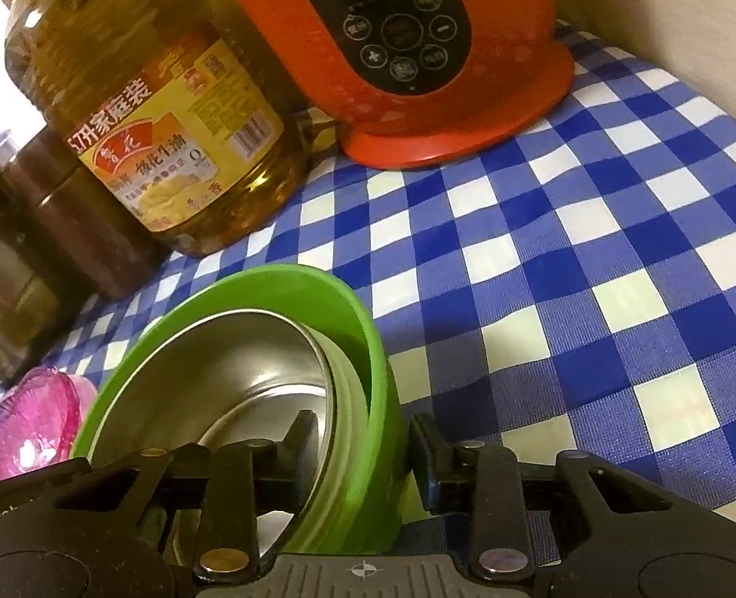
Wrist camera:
Q1. Does the camera see the spot at pixel column 259, row 2 from a shorter distance than the large oil bottle @ column 161, row 123? (Y/N)
A1. Y

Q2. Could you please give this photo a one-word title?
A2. Kitchenware

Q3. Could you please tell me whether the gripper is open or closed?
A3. The gripper is open.

Q4. What's the distance to the checked cloth @ column 618, row 283 from the camera position?
A4. 191 mm

Q5. Let me know the depth of the steel bowl @ column 236, row 371.
A5. 171 mm

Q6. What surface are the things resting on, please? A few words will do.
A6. A blue and white checked tablecloth

Q7. Distance of the spot at pixel column 34, row 489 from the lens?
A7. 99 mm

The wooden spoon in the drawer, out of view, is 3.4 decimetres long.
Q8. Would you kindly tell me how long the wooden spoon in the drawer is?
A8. The wooden spoon in the drawer is 3.4 decimetres long.

